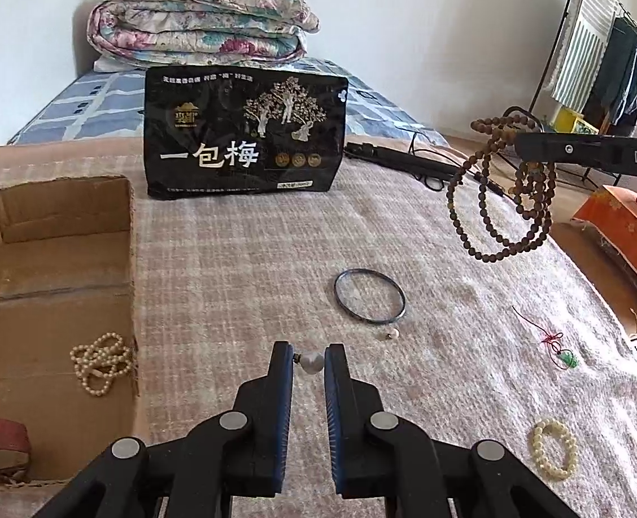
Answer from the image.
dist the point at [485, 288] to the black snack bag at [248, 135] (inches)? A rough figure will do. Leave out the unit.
13
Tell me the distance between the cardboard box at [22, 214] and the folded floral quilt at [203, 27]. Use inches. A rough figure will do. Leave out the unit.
36
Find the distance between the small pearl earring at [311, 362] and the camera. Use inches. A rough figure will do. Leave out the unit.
6
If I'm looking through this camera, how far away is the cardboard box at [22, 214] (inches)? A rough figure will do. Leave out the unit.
10
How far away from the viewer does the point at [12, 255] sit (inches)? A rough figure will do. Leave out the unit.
9
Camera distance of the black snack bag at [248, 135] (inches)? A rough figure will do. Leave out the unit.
15
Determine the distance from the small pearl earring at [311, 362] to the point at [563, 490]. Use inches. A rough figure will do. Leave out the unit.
10
